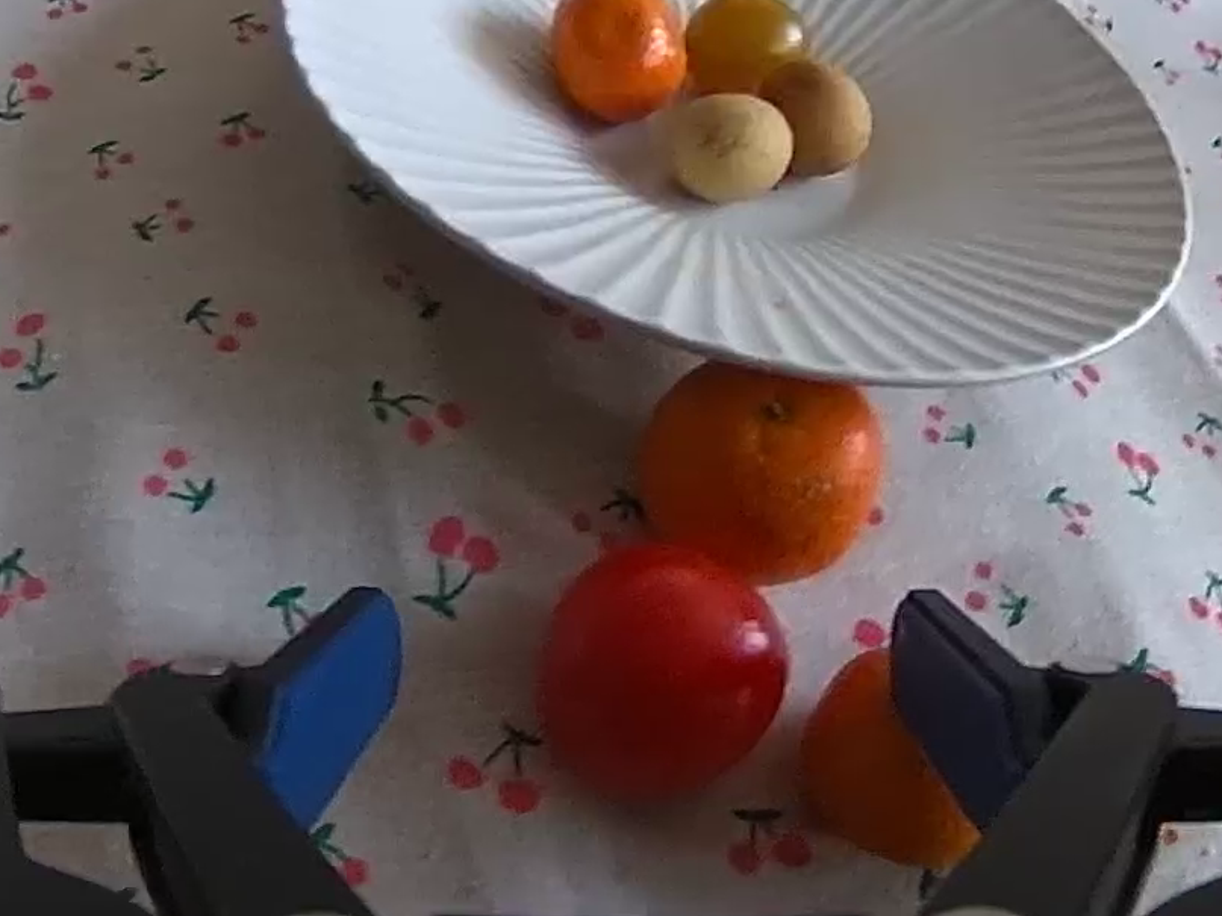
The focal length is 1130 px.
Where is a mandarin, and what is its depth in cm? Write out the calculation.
Position in the image: (757, 473)
Endpoints: (637, 453), (875, 498)
Size in pixels = √((875 - 637)² + (498 - 453)²) = 242 px
Real size ≈ 4.1 cm
Distance from the camera = focal length × real size / size in pixels = 1130 × 4.1 / 242 = 19.1 cm
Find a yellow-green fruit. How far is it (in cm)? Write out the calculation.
Position in the image: (733, 144)
Endpoints: (672, 159), (791, 132)
Size in pixels = √((791 - 672)² + (159 - 132)²) = 122 px
Real size ≈ 2.8 cm
Distance from the camera = focal length × real size / size in pixels = 1130 × 2.8 / 122 = 25.9 cm
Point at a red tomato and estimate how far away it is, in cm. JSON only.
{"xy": [665, 656], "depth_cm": 15.7}
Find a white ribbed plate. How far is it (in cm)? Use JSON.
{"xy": [1010, 226], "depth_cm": 25.0}
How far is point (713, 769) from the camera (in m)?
0.16
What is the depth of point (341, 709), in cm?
11.4
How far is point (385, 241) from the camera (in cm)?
22.5
